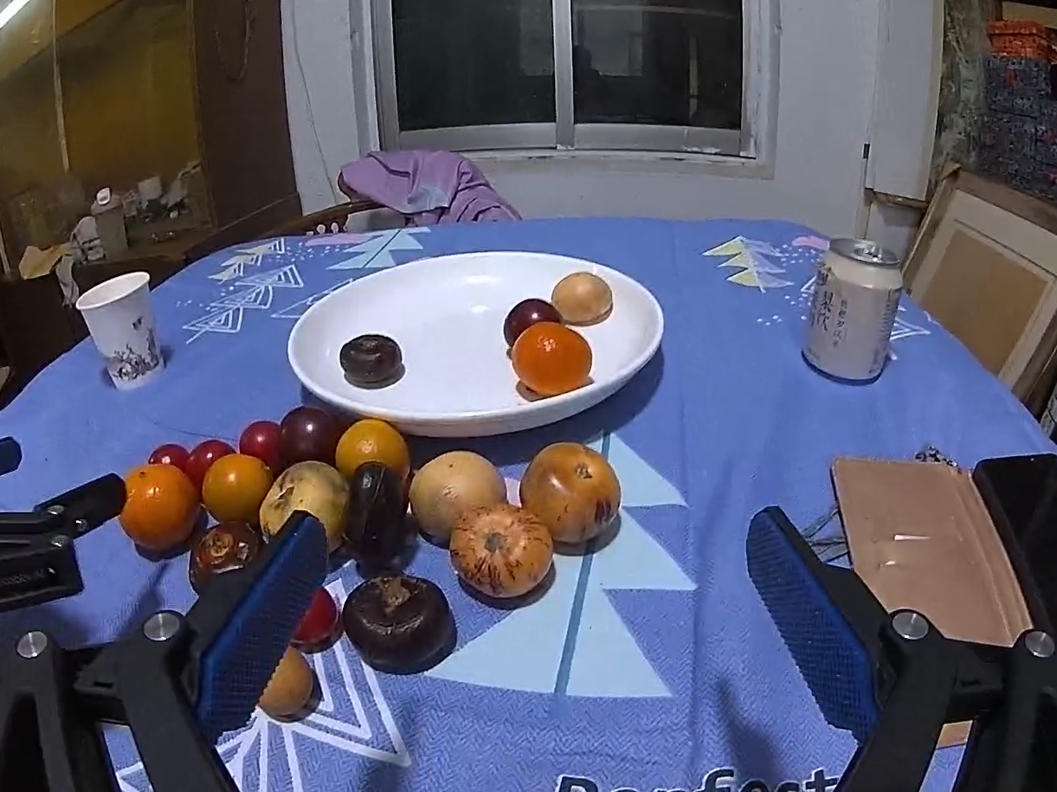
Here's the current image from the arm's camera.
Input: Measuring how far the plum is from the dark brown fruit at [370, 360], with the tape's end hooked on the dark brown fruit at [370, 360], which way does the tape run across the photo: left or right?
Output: Right.
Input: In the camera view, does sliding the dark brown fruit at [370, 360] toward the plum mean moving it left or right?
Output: Right.
